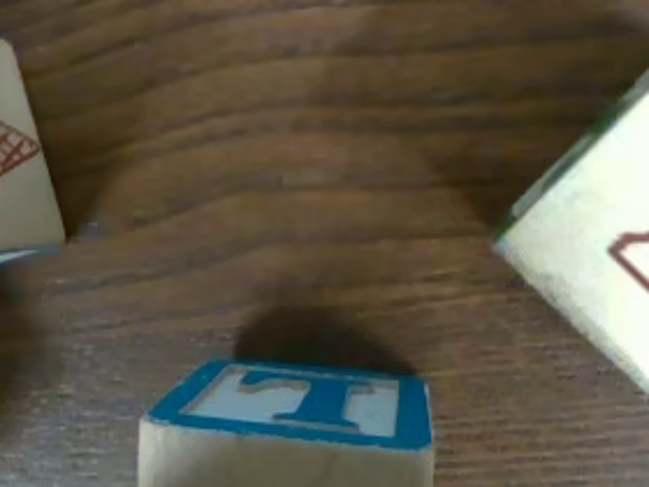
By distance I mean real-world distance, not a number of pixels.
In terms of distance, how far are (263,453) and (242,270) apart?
0.036 metres

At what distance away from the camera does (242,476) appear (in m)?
0.074

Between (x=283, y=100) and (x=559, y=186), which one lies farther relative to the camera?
(x=283, y=100)

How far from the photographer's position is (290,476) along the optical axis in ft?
0.242

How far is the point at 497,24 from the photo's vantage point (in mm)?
97

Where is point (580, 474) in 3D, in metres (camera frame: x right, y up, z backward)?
(0.033, -0.030, -0.099)

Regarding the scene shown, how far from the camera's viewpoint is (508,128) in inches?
3.84

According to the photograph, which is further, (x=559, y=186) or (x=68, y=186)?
(x=68, y=186)

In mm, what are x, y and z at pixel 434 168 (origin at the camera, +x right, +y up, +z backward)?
(14, 10, -100)

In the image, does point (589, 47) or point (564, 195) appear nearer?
point (564, 195)

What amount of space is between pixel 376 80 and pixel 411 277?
26 millimetres

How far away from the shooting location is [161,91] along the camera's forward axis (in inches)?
4.19

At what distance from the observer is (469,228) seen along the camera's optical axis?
9.9 cm

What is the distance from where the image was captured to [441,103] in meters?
0.099

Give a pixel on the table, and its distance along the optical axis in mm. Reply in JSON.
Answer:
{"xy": [307, 119], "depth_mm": 103}

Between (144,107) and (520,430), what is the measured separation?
0.068 metres

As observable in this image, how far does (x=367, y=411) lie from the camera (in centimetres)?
8.4

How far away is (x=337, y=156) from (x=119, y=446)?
2.15 inches
